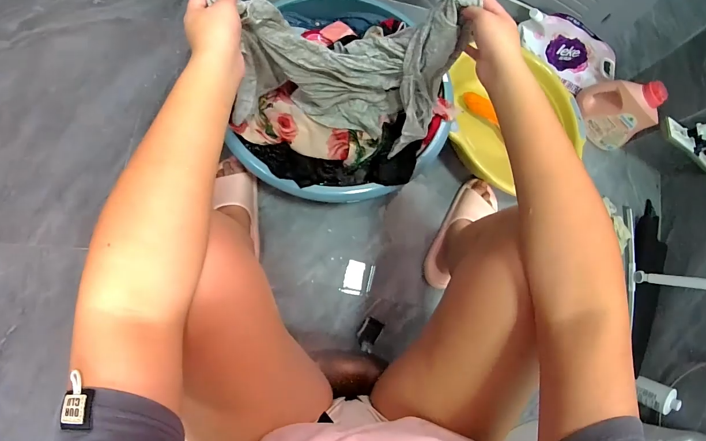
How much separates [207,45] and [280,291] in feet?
2.011

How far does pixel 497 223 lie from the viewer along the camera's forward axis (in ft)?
1.239

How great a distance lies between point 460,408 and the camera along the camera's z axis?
0.351m

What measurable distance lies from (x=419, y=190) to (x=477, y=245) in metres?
0.444

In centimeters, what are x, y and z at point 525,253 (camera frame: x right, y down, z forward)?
(15.6, 2.6, 29.0)

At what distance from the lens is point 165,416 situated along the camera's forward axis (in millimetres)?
187

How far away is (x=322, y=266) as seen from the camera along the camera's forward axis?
793 mm

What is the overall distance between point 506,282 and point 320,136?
0.380 meters

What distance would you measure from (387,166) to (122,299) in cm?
49.2

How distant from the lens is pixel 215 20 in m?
0.276

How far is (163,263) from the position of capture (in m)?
0.218

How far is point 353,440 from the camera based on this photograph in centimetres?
27.0

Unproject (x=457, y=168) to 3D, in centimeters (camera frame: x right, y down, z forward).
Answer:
(27.0, -13.1, 87.2)

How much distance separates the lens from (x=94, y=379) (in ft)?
0.528

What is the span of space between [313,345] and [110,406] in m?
0.602

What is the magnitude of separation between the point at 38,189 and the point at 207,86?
203 mm

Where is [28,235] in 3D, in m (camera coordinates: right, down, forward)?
(-0.311, 0.009, 0.238)

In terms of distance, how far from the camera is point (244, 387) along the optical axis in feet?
1.045
